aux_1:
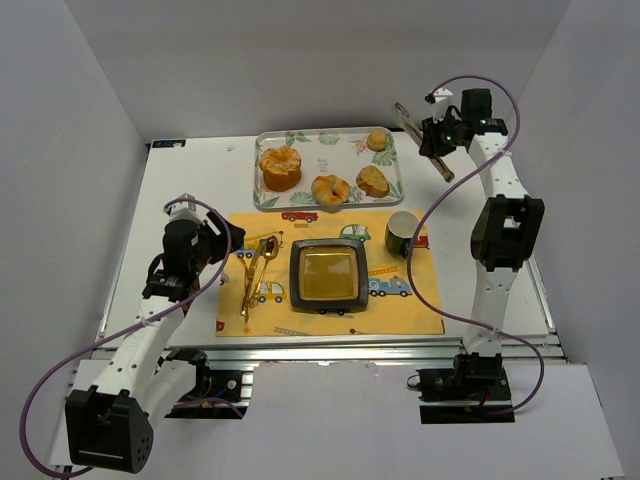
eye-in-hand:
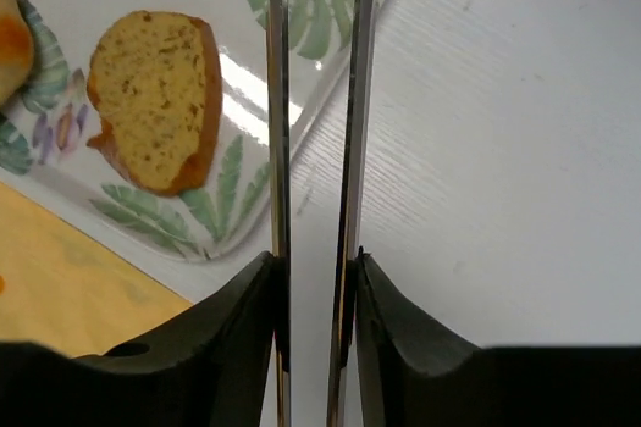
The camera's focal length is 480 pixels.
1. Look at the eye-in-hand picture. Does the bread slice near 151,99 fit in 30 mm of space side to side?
Nope
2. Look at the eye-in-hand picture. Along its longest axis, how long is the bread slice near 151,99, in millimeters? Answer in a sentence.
The overall length of the bread slice near 151,99 works out to 104 mm.
